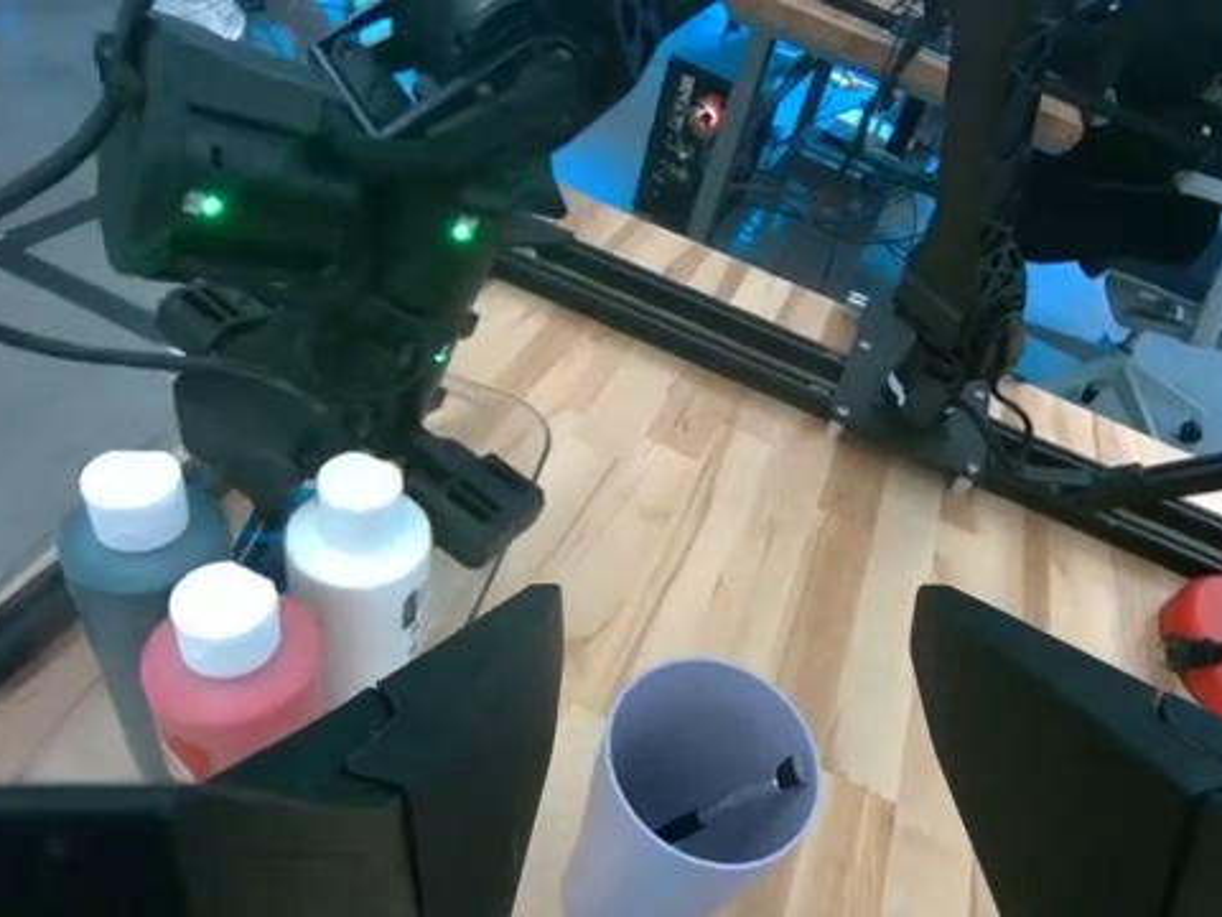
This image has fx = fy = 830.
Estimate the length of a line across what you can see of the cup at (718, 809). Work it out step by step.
True size ≈ 7.3 cm
Edges: (595, 775), (803, 833)
Size in pixels = √((803 - 595)² + (833 - 775)²) = 216 px
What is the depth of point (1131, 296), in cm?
190.7
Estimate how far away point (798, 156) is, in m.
2.532
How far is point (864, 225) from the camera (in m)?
2.391
